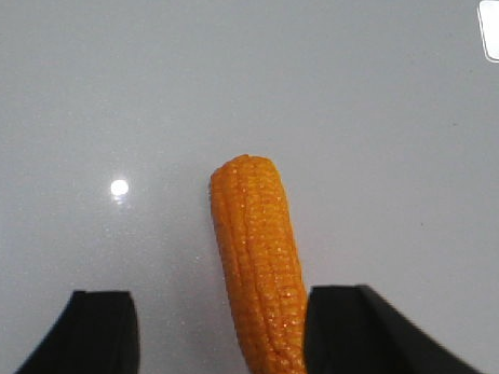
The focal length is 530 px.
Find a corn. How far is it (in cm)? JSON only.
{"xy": [268, 298], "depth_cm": 26.5}
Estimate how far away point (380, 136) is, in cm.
36.5
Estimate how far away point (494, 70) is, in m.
0.394
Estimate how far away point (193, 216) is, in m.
0.336
